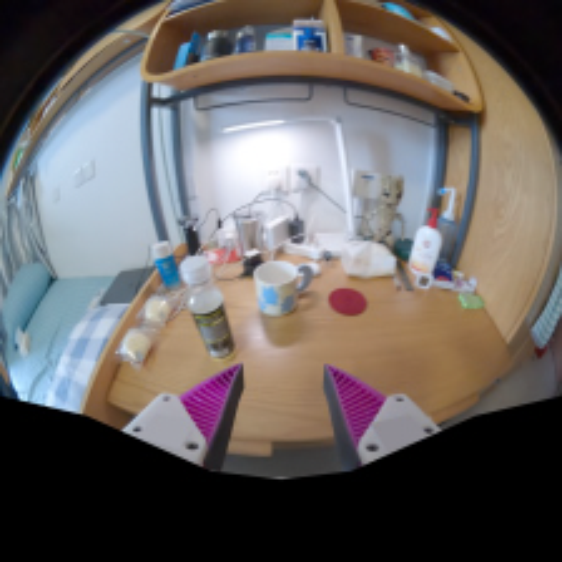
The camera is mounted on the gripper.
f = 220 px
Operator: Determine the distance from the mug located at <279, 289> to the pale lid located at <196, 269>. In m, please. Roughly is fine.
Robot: 0.19
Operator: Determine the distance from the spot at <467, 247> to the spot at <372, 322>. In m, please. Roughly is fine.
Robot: 0.44
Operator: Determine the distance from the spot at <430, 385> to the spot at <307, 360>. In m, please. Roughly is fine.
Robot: 0.23
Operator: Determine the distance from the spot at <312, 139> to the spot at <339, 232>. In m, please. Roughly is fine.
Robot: 0.33
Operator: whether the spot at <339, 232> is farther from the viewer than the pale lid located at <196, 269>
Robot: yes
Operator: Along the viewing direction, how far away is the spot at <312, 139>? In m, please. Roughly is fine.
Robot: 0.55
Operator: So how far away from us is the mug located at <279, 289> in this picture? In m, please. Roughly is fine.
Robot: 0.40
